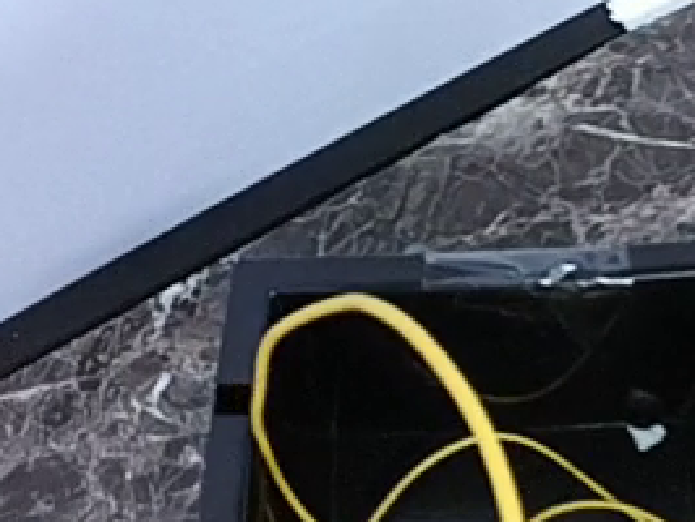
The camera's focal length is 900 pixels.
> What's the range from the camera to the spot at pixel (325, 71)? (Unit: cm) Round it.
32 centimeters
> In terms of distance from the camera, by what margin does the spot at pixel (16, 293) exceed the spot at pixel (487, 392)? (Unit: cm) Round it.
9 centimeters
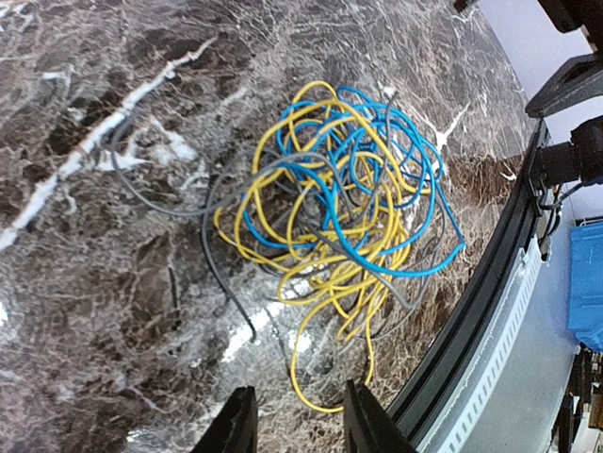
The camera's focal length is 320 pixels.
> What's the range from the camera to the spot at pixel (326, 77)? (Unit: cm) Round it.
19 centimeters
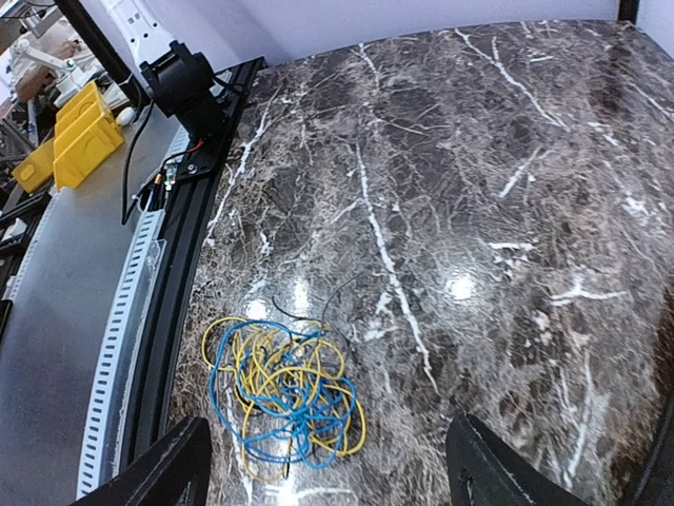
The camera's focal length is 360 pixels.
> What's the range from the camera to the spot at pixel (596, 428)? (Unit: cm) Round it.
19 centimeters
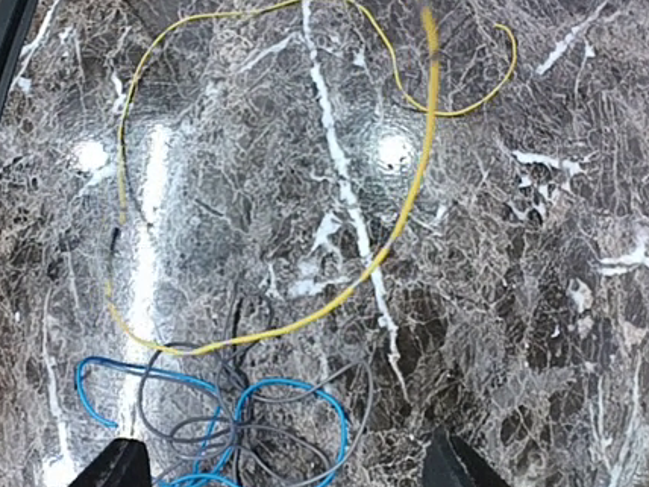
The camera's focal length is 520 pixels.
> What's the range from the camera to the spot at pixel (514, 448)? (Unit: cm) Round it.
22 centimeters
